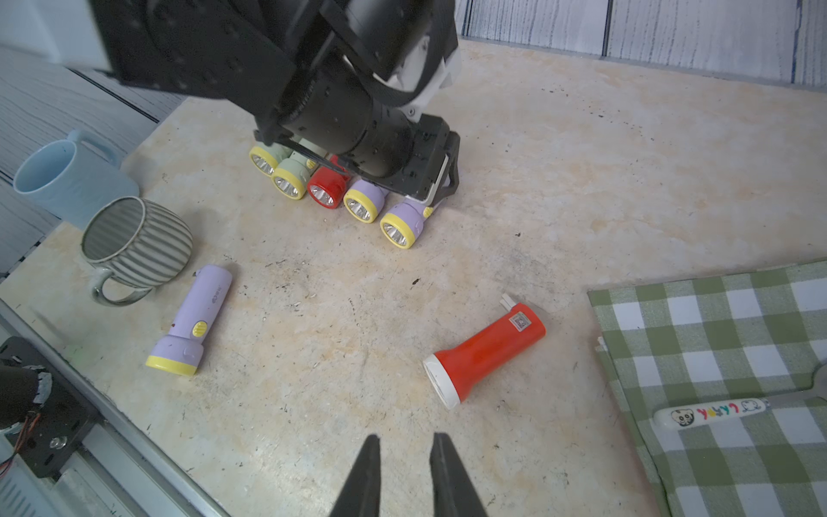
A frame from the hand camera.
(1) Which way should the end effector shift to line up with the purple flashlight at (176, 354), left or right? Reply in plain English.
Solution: Compared with the jaws, the purple flashlight at (176, 354) is off to the left.
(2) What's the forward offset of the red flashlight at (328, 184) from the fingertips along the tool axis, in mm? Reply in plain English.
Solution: In the pointing direction, the distance still to close between the jaws and the red flashlight at (328, 184) is 313 millimetres.
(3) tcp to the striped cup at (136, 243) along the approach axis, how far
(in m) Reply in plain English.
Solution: For the fingertips to be even with the striped cup at (136, 243), the arm must advance 0.244 metres.
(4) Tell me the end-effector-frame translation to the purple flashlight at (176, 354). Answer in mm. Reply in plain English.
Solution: Measured from the fingertips in the tool frame, the purple flashlight at (176, 354) lies 249 millimetres to the left, 119 millimetres down and 175 millimetres forward.
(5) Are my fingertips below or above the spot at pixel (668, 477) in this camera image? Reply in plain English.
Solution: The fingertips appear above the spot at pixel (668, 477) in the camera image.
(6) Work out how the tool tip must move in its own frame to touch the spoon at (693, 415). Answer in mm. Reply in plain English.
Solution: Using the gripper's own axes, the move from the fingertips to the spoon at (693, 415) is 222 millimetres to the right, 104 millimetres down and 96 millimetres forward.
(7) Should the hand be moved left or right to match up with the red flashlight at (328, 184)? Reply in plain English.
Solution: In the photo, the red flashlight at (328, 184) is found to the left of the gripper.
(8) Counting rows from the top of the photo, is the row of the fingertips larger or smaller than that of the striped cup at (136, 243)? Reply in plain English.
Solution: The row number is larger for the fingertips.
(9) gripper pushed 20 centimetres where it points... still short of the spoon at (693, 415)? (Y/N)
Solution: N.
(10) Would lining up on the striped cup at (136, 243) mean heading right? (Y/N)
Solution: N.
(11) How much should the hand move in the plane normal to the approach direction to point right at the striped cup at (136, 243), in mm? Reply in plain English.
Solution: Aligning the claw with the striped cup at (136, 243) in gripper coordinates takes 313 millimetres to the left and 28 millimetres down.
